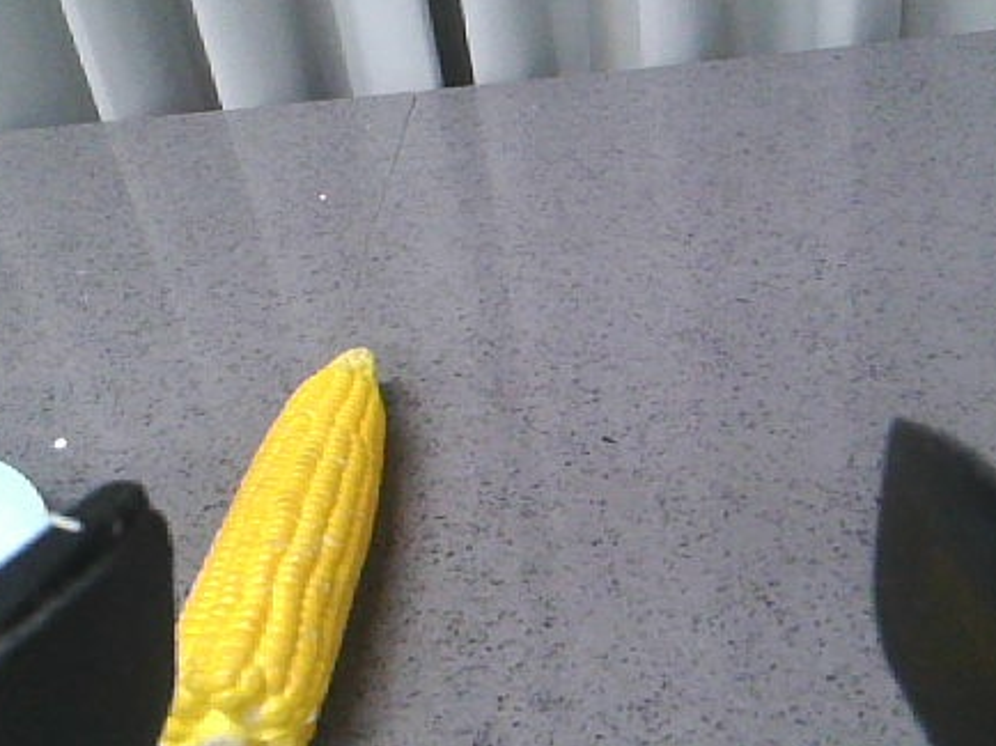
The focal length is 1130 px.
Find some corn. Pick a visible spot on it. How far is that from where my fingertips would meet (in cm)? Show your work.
Where the fingertips would meet: at (537, 554), depth ≈ 11.7 cm
Corn: at (265, 616), depth ≈ 32.3 cm
Ahead = object depth − fingertip depth = 32.3 − 11.7 = 20.6 cm
Right of the fingertips ≈ -7.2 cm
Down from the fingertips ≈ 7.4 cm
Straight-line distance = √(ahead² + right² + down²) = √(20.6² + (-7.2)² + 7.4²) = 23.0 cm
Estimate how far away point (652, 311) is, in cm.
50.7
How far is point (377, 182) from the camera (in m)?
0.650
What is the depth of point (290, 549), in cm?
34.4
